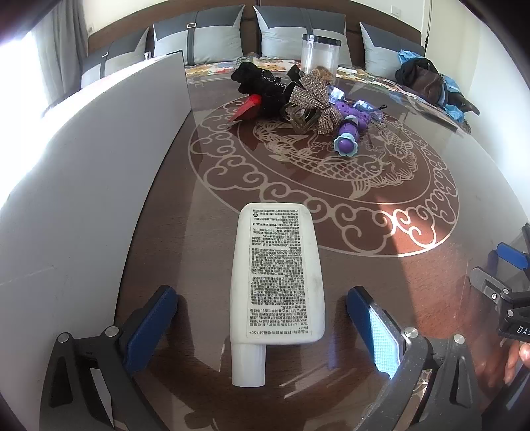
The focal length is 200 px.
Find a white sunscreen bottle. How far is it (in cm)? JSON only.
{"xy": [277, 275], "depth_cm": 10.2}
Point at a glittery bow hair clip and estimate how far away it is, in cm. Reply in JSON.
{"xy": [313, 99], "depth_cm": 16.9}
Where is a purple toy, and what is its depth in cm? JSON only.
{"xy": [348, 131], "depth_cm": 18.1}
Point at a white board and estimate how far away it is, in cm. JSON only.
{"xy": [89, 172], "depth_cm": 8.0}
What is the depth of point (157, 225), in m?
0.141
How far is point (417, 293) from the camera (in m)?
0.107
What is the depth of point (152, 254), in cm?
12.7
